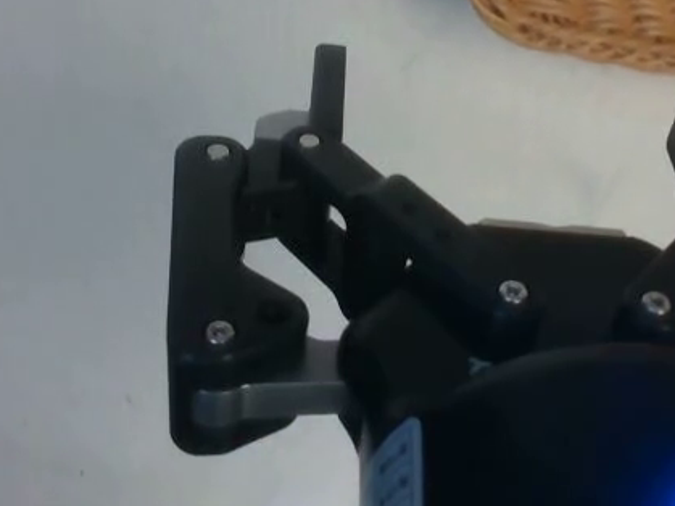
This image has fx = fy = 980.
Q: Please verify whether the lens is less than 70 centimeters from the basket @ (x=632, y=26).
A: yes
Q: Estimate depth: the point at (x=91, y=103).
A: 50.5 centimeters
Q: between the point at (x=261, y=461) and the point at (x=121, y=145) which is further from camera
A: the point at (x=261, y=461)
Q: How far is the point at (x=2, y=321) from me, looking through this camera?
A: 60.5 centimeters
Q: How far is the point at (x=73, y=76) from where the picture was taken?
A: 49.4 centimeters
